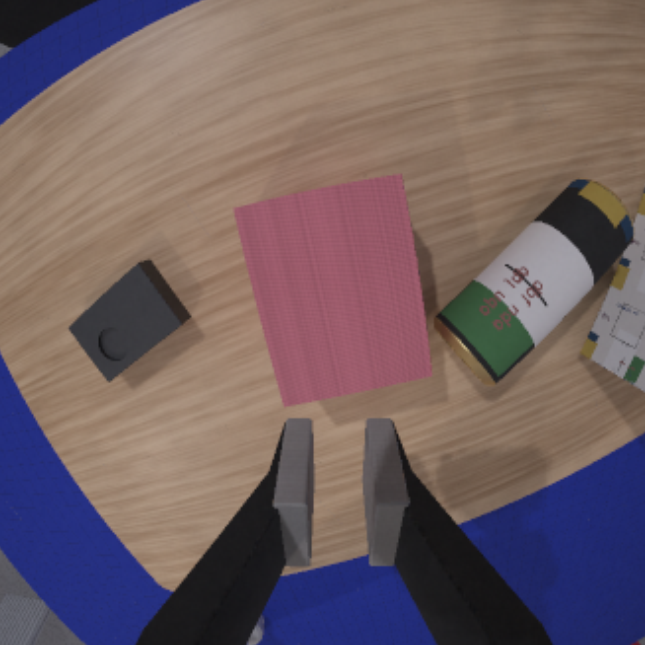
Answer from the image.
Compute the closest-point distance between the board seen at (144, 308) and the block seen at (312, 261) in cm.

5.2 centimetres.

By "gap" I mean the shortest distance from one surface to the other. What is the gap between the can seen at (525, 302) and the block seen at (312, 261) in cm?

1.2 centimetres.

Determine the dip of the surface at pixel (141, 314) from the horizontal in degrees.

0 degrees.

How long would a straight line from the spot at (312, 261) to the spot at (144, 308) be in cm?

10.9 centimetres.

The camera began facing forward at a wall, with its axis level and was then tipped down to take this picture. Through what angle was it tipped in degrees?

74 degrees.

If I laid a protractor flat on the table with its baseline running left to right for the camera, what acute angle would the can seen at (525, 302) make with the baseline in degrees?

45 degrees.

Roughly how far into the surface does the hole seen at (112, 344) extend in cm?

0.4 centimetres.

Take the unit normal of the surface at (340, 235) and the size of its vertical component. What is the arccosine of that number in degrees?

0 degrees.

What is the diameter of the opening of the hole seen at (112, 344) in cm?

2.2 centimetres.

